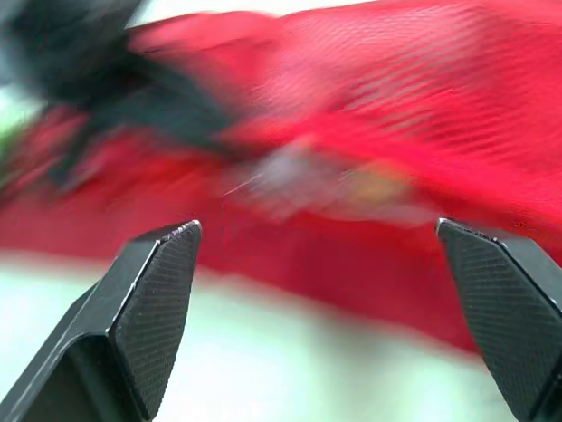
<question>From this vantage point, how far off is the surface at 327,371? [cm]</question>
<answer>13.6 cm.</answer>
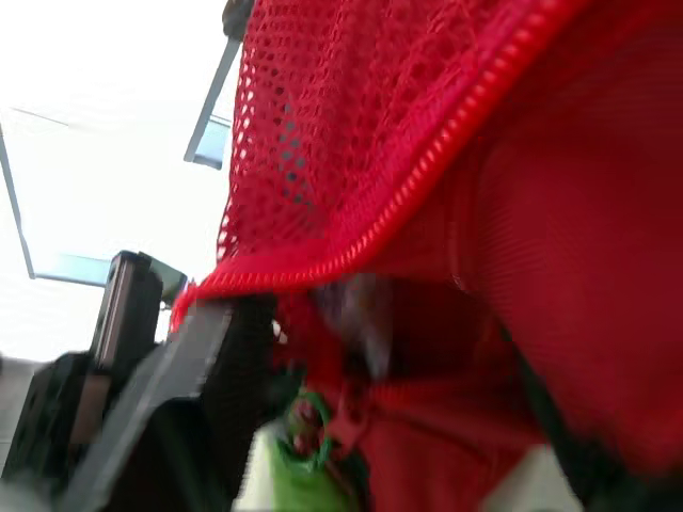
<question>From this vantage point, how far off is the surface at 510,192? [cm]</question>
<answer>6.3 cm.</answer>
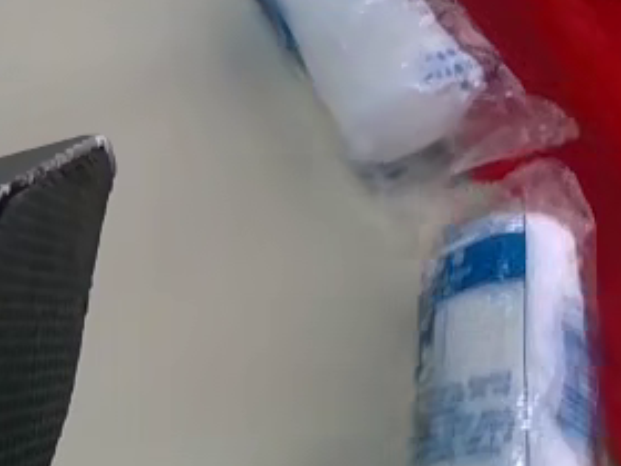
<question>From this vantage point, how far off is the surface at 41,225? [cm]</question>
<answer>8.1 cm.</answer>
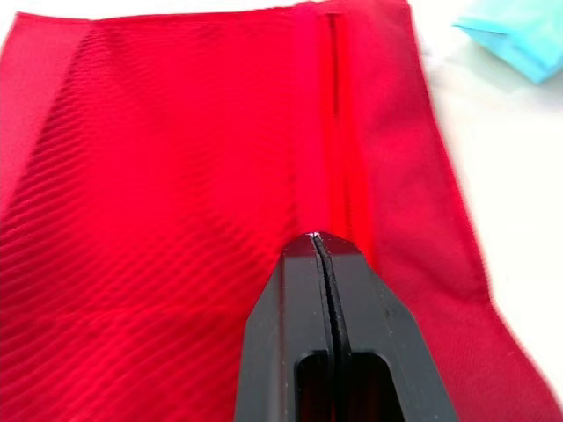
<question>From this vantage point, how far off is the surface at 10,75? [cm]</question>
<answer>14.7 cm.</answer>
